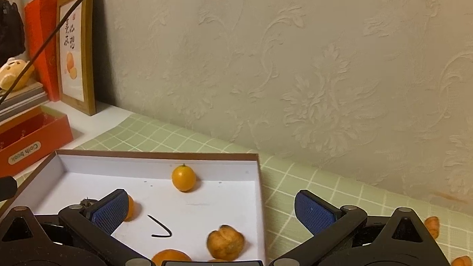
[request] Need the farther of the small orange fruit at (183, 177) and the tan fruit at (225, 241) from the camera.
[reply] the small orange fruit
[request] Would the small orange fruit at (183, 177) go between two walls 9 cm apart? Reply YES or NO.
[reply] YES
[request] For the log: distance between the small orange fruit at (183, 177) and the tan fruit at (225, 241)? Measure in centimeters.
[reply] 11.8 cm
